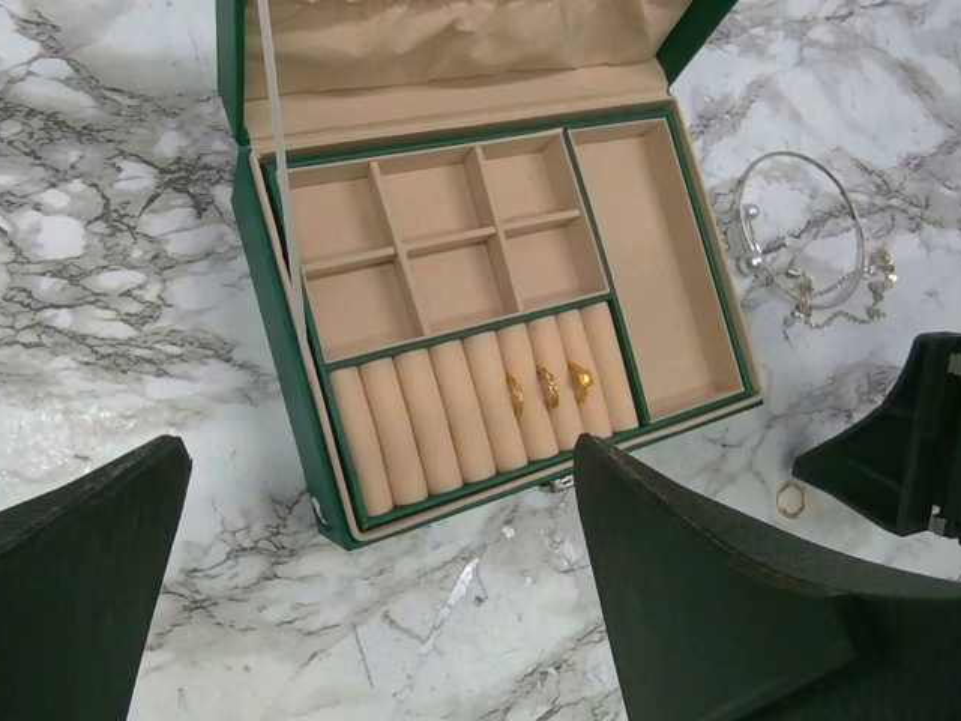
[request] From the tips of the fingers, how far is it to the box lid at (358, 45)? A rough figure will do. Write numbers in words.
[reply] eighteen centimetres
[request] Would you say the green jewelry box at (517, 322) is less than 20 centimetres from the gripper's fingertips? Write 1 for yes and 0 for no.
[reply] 1
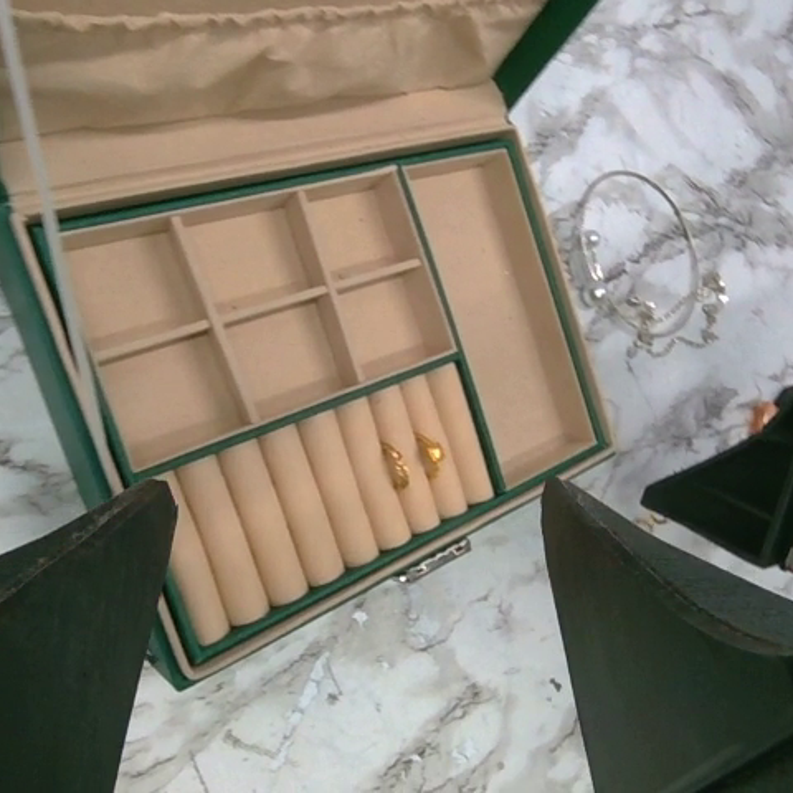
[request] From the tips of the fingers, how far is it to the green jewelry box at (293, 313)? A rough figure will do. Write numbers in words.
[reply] sixteen centimetres
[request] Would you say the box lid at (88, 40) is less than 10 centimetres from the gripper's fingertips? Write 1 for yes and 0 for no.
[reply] 0
